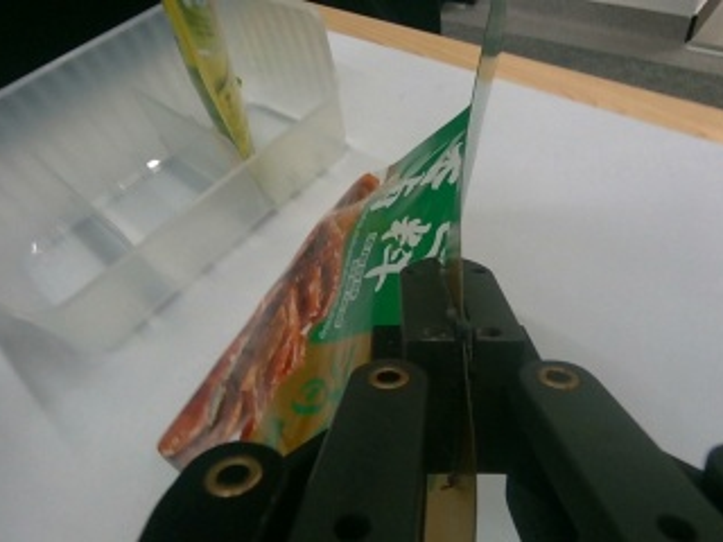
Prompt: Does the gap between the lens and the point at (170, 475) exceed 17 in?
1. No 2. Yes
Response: 1

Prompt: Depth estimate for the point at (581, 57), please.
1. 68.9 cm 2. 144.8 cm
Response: 2

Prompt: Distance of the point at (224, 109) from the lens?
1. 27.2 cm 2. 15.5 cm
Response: 1

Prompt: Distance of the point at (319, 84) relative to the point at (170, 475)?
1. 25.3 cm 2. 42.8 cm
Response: 1

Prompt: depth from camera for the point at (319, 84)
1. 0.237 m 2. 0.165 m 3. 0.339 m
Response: 3

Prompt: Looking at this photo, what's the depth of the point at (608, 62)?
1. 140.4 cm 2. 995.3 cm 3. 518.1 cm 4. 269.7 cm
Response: 1

